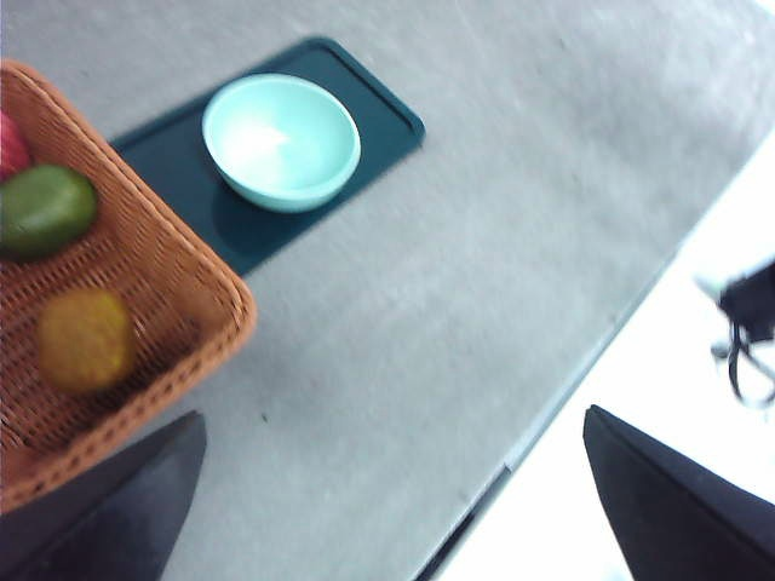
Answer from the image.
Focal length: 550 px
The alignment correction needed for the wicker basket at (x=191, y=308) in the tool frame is 150 millimeters to the left and 81 millimeters down.
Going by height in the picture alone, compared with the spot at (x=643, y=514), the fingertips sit higher.
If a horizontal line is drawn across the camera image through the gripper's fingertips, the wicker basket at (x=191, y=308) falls above it.
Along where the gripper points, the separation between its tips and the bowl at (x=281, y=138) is 409 millimeters.
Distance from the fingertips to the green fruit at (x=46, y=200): 354 millimeters.
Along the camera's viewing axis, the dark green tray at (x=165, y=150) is 475 millimeters out.
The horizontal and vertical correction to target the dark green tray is 200 millimeters to the left and 18 millimeters up.
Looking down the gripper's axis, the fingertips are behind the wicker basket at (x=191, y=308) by 265 millimeters.
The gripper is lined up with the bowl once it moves 105 millimeters to the left and 26 millimeters up.
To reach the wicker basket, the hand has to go left.
